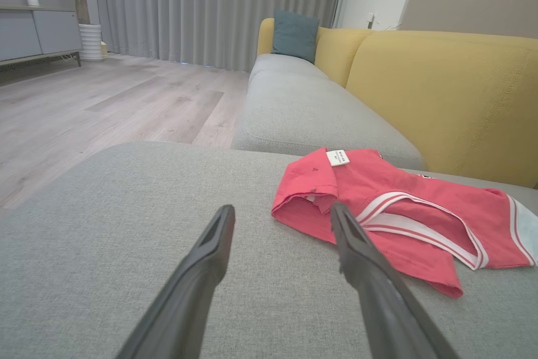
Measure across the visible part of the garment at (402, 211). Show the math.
Real size ≈ 31.0 cm
Edge pixels: (291, 163), (526, 265)
Size in pixels = sqrt((526 - 291)^2 + (265 - 163)^2) = 256 px
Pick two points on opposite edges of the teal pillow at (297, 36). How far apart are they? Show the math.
Real size ≈ 43.1 cm
Edge pixels: (274, 32), (315, 40)
Size in pixels = sqrt((315 - 274)^2 + (40 - 32)^2) = 42 px
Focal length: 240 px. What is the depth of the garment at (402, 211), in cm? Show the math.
Distance from the camera = focal length * real size / size in pixels = 240 * 31.0 / 256 = 29.1 cm
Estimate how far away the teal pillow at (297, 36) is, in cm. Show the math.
Distance from the camera = focal length * real size / size in pixels = 240 * 43.1 / 42 = 246.3 cm
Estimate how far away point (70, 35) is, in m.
2.16
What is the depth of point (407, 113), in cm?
88.6
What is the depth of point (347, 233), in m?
0.09
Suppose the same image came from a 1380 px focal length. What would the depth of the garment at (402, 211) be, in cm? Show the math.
Distance from the camera = focal length * real size / size in pixels = 1380 * 31.0 / 256 = 167.1 cm
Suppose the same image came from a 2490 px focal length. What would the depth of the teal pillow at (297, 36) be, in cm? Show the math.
Distance from the camera = focal length * real size / size in pixels = 2490 * 43.1 / 42 = 2555.2 cm
